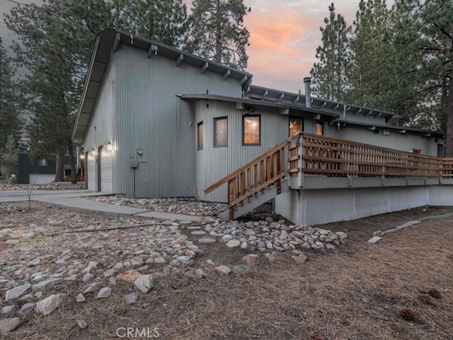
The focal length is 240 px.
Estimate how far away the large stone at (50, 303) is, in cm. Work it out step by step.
Endpoints: (35, 310), (63, 296)
Real span ≈ 28.8 cm
Apparent span = √((63 − 35)² + (310 − 296)²) = 31 px
Depth = focal length × real span / apparent span = 240 × 28.8 / 31 = 223.0 cm
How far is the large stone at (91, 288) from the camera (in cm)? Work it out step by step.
Endpoints: (82, 292), (100, 286)
Real span ≈ 20.3 cm
Apparent span = √((100 − 82)² + (292 − 286)²) = 19 px
Depth = focal length × real span / apparent span = 240 × 20.3 / 19 = 256.4 cm
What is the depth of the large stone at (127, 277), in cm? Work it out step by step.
Endpoints: (116, 275), (139, 277)
Real span ≈ 25.8 cm
Apparent span = √((139 − 116)² + (277 − 275)²) = 23 px
Depth = focal length × real span / apparent span = 240 × 25.8 / 23 = 269.2 cm
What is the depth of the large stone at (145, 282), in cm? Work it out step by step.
Endpoints: (152, 275), (138, 289)
Real span ≈ 21.9 cm
Apparent span = √((152 − 138)² + (289 − 275)²) = 20 px
Depth = focal length × real span / apparent span = 240 × 21.9 / 20 = 262.8 cm
